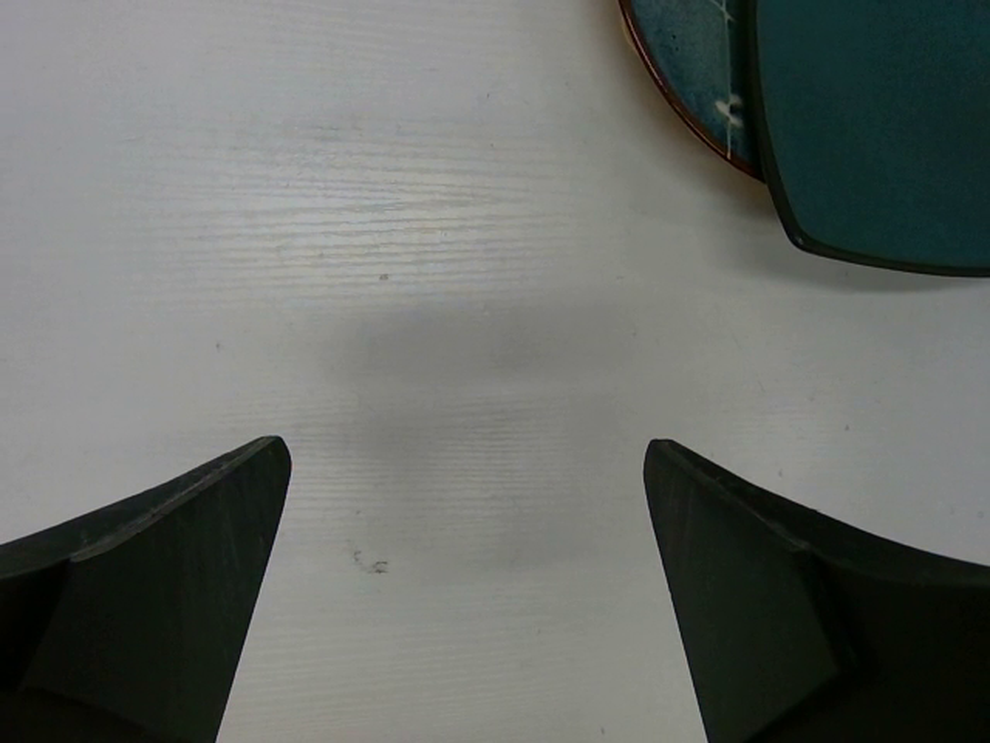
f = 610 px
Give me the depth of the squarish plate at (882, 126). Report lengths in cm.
23.6 cm.
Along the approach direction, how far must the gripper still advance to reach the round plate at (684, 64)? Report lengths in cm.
15.2 cm.
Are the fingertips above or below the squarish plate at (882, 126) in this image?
Below.
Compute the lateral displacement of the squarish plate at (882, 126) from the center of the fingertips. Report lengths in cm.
Right: 16.1 cm.
